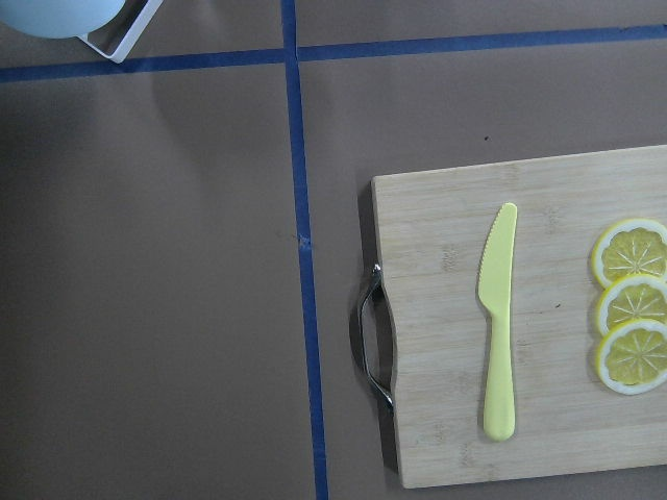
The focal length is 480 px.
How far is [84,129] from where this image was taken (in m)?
0.350

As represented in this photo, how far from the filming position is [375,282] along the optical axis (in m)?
0.355

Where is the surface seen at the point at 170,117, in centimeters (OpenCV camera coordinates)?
(-11.8, -9.8, 35.0)

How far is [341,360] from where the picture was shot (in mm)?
368

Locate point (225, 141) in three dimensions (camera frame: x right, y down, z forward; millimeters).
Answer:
(-78, -81, 351)

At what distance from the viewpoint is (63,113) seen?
1.146ft

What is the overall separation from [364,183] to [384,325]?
107 millimetres

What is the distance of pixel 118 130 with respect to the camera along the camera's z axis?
0.351 m

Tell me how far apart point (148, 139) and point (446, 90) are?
0.714ft

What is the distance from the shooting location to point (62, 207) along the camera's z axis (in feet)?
1.168

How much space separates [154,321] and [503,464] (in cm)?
28.4

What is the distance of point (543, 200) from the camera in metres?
0.343

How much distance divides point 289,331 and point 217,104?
17.4cm

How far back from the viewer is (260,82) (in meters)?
0.347

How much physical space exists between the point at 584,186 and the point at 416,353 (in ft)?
0.552

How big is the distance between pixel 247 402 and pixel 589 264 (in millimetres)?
272

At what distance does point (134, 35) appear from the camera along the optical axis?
340 millimetres

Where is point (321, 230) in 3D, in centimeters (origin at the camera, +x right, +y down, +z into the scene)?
(-0.9, -1.6, 35.8)
